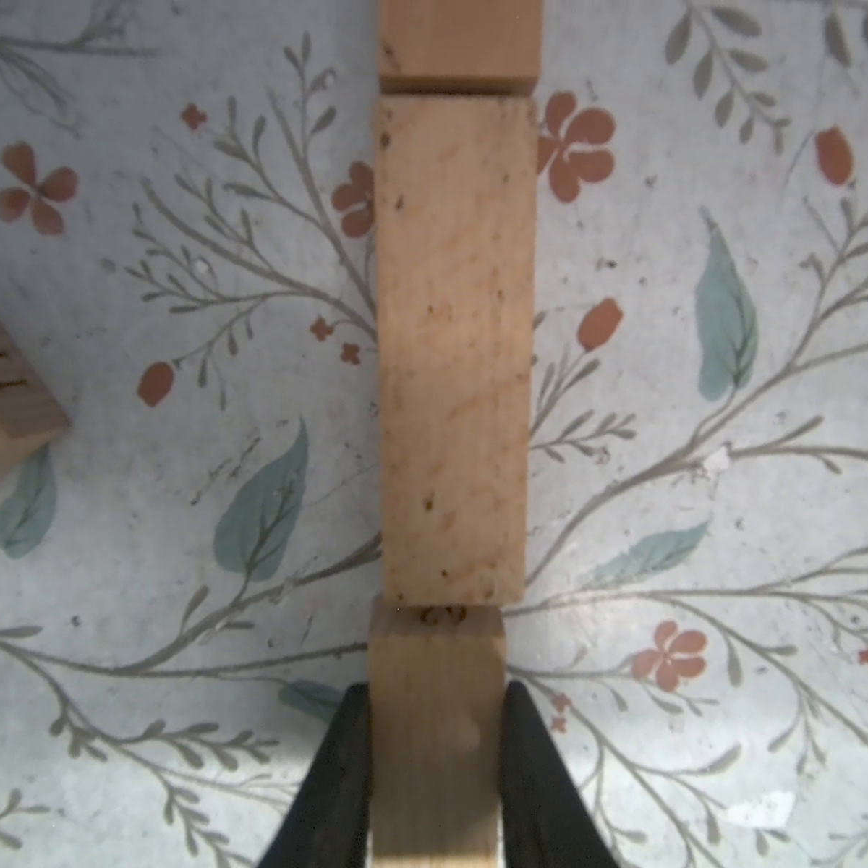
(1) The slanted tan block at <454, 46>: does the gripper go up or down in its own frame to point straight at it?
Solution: up
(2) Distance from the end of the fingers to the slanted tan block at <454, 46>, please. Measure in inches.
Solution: ~4.2 in
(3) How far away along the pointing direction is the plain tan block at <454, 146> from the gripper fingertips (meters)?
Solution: ~0.018 m
